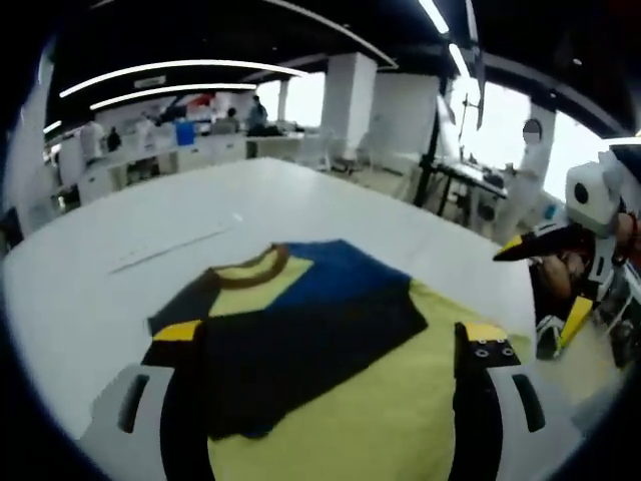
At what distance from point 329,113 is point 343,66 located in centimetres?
103.7

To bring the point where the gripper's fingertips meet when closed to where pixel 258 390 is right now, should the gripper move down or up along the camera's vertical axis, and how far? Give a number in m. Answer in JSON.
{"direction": "down", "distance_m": 0.084}

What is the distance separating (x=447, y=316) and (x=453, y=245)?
0.743 feet

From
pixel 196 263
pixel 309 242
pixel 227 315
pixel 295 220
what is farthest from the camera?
pixel 295 220

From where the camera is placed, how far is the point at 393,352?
198mm

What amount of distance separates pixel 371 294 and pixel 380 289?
1.6cm

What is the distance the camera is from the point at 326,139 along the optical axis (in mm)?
2343

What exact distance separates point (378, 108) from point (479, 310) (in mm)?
4710

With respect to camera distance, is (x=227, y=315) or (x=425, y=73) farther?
(x=425, y=73)

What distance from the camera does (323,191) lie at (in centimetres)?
59.8

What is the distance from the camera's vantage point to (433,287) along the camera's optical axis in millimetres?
295

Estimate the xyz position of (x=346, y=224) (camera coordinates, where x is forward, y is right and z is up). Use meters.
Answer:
(0.438, 0.035, 0.027)

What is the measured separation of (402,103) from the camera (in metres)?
3.553

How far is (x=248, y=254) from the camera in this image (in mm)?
320

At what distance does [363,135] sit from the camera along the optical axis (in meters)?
3.767

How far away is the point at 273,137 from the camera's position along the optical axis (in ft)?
7.438

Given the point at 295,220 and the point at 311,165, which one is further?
the point at 311,165

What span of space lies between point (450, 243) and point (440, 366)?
0.316 metres

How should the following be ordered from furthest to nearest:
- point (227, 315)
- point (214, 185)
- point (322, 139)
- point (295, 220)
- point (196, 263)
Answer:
point (322, 139) → point (214, 185) → point (295, 220) → point (196, 263) → point (227, 315)

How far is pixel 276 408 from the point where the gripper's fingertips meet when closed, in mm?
103

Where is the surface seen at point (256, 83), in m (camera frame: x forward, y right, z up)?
(4.900, -2.161, 4.637)

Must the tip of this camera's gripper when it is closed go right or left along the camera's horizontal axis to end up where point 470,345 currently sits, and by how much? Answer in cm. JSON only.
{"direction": "right", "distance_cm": 6.6}

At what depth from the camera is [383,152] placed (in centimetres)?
418.5

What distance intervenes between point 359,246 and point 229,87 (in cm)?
666.0

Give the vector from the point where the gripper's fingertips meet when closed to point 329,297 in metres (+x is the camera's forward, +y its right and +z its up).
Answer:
(0.133, 0.003, -0.022)

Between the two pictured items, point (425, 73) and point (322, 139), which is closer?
point (322, 139)

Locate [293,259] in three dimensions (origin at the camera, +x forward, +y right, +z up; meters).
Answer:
(0.315, -0.052, -0.031)
